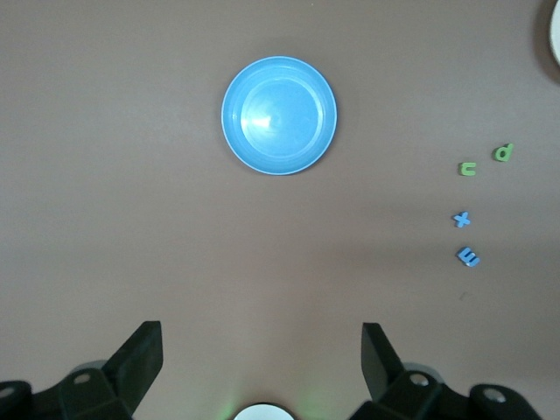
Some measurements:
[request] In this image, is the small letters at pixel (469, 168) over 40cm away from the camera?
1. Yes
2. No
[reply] 1
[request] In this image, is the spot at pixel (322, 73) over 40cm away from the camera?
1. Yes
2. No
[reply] 1
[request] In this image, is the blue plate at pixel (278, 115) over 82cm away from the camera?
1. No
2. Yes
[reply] 1
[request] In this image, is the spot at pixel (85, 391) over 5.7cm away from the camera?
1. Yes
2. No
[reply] 1
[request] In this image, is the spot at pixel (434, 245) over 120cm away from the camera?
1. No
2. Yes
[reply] 1
